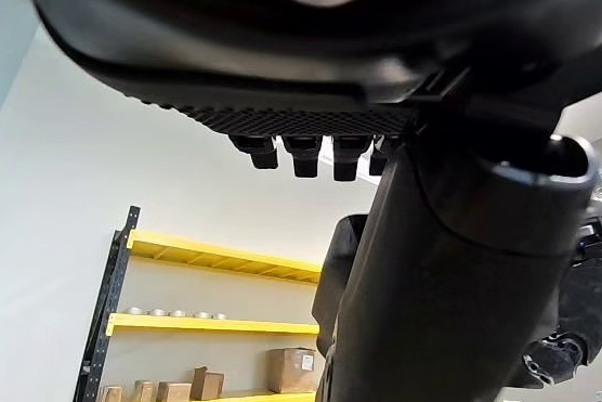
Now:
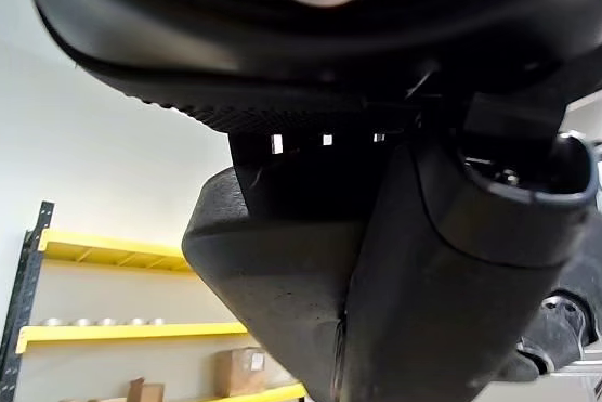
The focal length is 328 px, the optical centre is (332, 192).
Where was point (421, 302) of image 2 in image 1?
on the gripper
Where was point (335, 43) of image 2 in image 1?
on the gripper
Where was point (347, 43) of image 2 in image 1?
on the gripper
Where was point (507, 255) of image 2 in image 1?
on the gripper
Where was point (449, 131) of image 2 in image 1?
on the gripper
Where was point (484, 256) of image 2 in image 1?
on the gripper
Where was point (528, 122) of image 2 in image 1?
on the gripper
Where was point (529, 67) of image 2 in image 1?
on the gripper
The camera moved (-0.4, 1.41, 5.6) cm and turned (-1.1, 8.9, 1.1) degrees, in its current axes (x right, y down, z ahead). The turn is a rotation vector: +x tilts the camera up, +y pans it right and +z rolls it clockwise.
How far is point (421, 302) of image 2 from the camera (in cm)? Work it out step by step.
Match in image 1: it moves with the camera, so can't triangulate
Estimated depth ≈ 7.7 cm
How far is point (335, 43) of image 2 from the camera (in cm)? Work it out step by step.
Match in image 1: it moves with the camera, so can't triangulate
Estimated depth ≈ 6.2 cm
